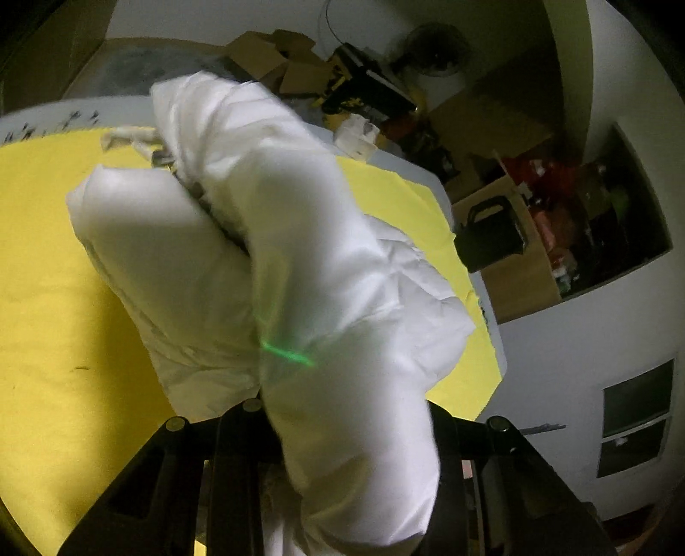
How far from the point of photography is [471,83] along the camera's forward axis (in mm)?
1622

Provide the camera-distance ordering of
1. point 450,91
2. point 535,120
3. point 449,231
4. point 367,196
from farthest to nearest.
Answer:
point 450,91 > point 535,120 > point 449,231 > point 367,196

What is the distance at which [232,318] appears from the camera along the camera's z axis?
0.123 metres

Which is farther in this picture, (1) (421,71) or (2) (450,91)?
(2) (450,91)

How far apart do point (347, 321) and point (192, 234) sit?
0.097 metres

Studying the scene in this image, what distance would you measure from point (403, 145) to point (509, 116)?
1021mm

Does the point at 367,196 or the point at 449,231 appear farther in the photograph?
the point at 449,231

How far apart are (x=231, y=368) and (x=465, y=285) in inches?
29.97

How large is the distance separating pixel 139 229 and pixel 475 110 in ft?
8.464

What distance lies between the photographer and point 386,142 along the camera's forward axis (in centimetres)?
158.6

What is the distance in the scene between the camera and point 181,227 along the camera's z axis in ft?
0.409

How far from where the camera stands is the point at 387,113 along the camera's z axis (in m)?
1.427

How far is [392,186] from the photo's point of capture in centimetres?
65.8

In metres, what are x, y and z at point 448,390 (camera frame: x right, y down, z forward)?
(0.251, 0.230, 0.524)

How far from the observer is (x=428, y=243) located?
2.195 feet

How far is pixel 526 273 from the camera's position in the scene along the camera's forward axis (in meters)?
1.454

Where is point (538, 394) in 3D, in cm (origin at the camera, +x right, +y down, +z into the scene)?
(125.7, 66.5, 118.5)
